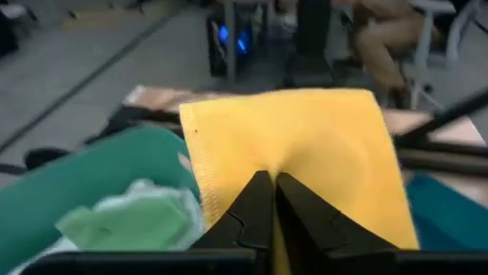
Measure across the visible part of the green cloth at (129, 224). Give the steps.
Actual span ≈ 14.2 cm
Edge pixels: (58, 228), (190, 222)
Apparent span = √((190 − 58)² + (228 − 222)²) = 132 px
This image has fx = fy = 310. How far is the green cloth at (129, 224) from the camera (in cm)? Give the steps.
Distance = focal length × actual span ÷ apparent span = 310 × 14.2 ÷ 132 = 33.3 cm
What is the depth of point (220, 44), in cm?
238.3
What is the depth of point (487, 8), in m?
3.906
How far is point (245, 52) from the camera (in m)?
2.402
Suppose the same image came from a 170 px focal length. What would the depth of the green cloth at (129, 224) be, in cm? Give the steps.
Distance = focal length × actual span ÷ apparent span = 170 × 14.2 ÷ 132 = 18.3 cm
